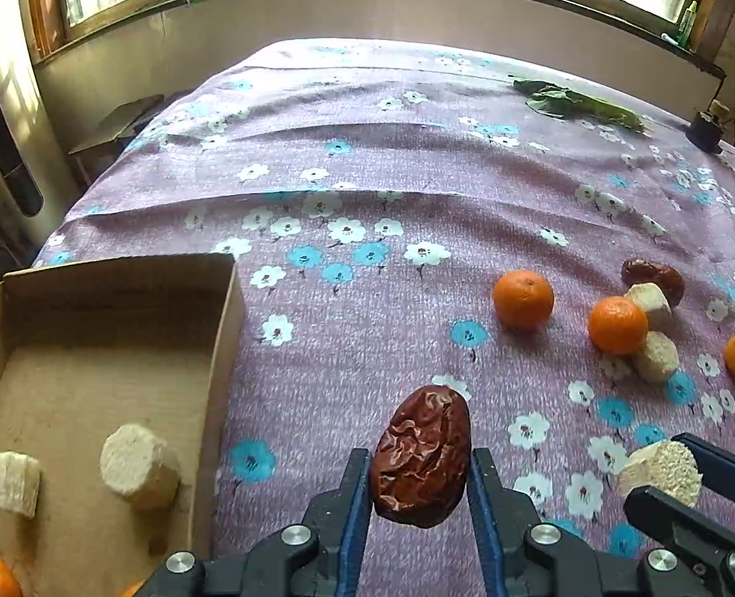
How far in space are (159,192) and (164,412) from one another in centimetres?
21.4

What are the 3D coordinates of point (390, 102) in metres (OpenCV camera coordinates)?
(0.018, -0.219, 0.396)

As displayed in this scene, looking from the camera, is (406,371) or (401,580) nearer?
(401,580)

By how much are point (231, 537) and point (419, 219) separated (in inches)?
8.79

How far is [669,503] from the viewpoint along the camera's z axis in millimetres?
85

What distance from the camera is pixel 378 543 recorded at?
14.2cm

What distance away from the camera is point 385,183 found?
0.30 meters

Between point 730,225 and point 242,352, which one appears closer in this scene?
point 242,352

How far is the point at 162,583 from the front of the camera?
5.5 centimetres

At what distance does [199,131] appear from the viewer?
1.175ft

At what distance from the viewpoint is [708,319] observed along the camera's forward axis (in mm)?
215

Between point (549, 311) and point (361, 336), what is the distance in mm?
104

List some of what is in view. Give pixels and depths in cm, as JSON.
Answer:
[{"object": "cardboard box", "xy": [219, 336], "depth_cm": 16.5}, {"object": "wrinkled red date", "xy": [422, 457], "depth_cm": 10.1}]

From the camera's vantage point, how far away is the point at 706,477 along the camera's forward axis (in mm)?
102

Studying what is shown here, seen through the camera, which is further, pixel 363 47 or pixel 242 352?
pixel 363 47

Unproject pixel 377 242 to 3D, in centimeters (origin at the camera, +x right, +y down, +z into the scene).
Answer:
(0.6, -3.6, 25.4)

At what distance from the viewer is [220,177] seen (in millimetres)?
314

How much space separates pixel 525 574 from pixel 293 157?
33.6 cm
